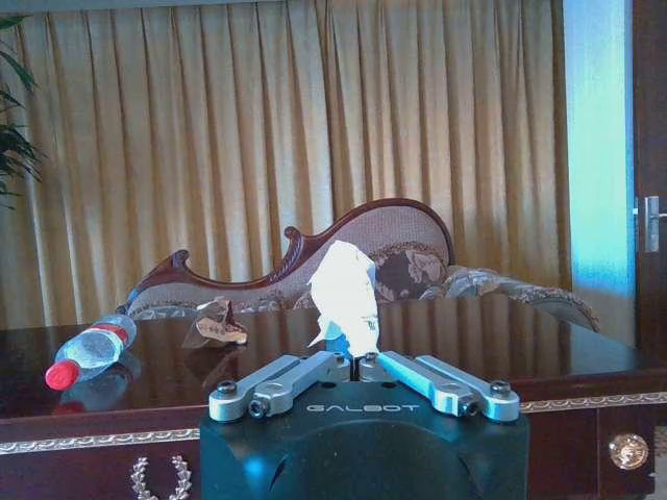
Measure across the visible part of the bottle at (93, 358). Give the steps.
Physical span ≈ 6.0 cm
Endpoints: (78, 335), (102, 371)
Span in the image = sqrt((102 - 78)^2 + (371 - 335)^2) = 43 px
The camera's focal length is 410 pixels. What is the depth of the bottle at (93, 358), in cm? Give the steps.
Depth = focal length * physical span / span in the image = 410 * 6.0 / 43 = 57.2 cm
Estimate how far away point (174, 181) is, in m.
2.551
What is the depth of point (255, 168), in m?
2.562
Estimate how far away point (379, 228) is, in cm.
202.7
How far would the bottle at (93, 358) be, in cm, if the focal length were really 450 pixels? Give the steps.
Depth = focal length * physical span / span in the image = 450 * 6.0 / 43 = 62.8 cm
